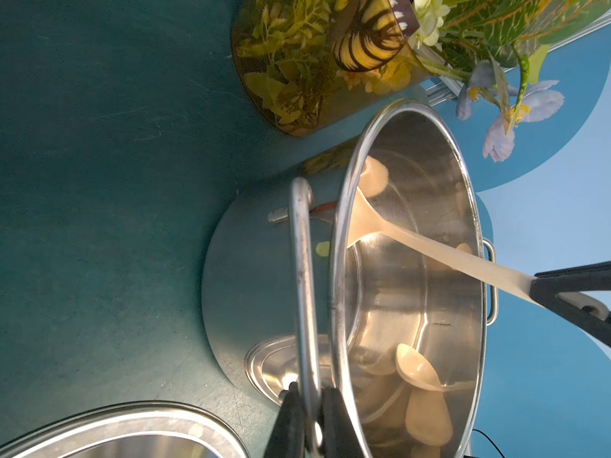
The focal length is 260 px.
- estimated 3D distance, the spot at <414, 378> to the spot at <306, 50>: 12.9 inches
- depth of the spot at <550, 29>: 6.9 inches
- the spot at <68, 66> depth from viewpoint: 7.5 inches
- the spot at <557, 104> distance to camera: 7.9 inches
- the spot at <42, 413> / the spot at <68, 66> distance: 8.6 inches
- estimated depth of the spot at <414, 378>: 10.6 inches
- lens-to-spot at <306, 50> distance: 9.4 inches
